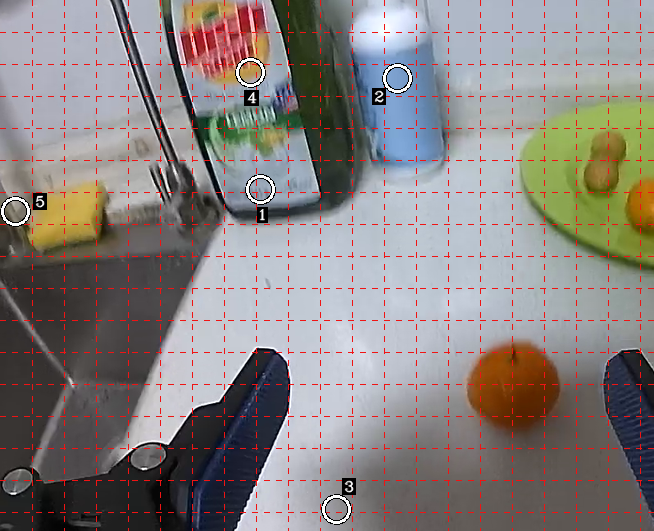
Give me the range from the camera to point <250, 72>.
306 millimeters

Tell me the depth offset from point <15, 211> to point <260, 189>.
-190 millimeters

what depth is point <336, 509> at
205 millimeters

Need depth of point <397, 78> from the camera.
327 millimeters

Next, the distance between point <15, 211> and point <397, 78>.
512 millimeters

